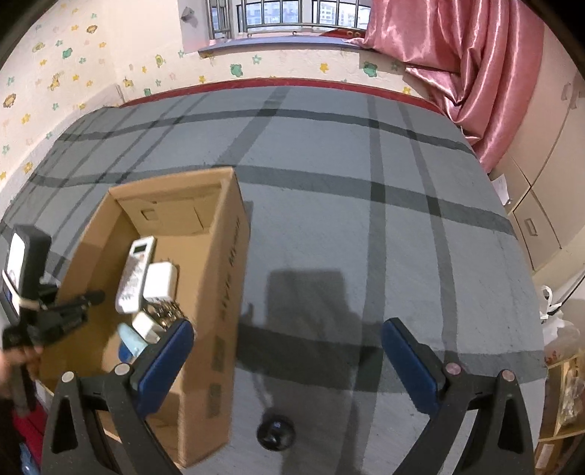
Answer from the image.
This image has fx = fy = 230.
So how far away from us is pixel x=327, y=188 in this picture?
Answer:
398 millimeters
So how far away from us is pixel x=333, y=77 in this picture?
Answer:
959 millimeters
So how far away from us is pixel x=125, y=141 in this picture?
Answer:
604 millimeters
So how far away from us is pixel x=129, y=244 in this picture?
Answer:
312 millimeters
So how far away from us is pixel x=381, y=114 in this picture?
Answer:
596 millimeters
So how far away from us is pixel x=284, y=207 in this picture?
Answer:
370 millimeters
